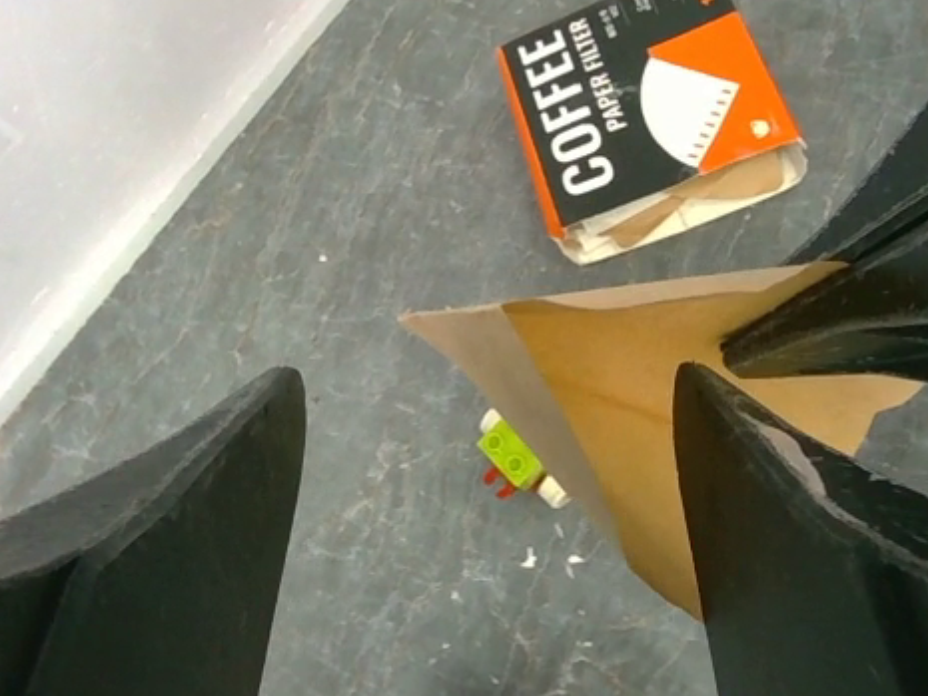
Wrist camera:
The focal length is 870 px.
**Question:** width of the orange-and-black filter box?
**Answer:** Approximately 13.6 cm

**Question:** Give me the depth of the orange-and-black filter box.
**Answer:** Approximately 46.4 cm

